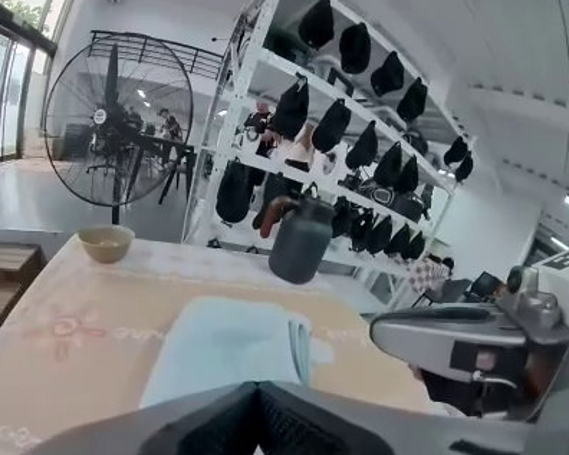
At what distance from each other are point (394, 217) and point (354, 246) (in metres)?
0.401

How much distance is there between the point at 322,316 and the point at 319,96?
42.03 inches

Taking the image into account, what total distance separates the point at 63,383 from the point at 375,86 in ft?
4.889

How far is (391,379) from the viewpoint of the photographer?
32.9 cm

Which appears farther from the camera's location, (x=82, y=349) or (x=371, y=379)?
(x=371, y=379)

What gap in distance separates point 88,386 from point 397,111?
168.4 centimetres

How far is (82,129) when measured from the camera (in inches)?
28.38

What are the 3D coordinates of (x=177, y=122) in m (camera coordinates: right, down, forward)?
(-0.426, -0.456, 0.829)

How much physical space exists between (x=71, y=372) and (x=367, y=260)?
5.552ft

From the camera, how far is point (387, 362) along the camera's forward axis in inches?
14.76

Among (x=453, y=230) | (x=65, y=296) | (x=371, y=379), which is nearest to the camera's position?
(x=65, y=296)

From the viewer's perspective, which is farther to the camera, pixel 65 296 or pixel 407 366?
pixel 407 366

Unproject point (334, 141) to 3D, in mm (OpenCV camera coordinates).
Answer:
(232, -403, 1019)

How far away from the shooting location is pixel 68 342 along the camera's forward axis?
165 mm

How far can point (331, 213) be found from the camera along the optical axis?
21.72 inches

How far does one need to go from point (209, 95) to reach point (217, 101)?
197.79 inches

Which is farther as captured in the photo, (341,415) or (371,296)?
(371,296)

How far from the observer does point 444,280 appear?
7.499ft

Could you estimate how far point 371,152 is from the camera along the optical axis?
1112 mm

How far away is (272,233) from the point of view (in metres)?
1.124

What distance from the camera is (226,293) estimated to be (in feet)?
1.342

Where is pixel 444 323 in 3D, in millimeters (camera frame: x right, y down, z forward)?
(109, 58, 121)

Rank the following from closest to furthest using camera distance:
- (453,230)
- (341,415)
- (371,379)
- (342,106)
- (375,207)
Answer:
(341,415) → (371,379) → (342,106) → (375,207) → (453,230)
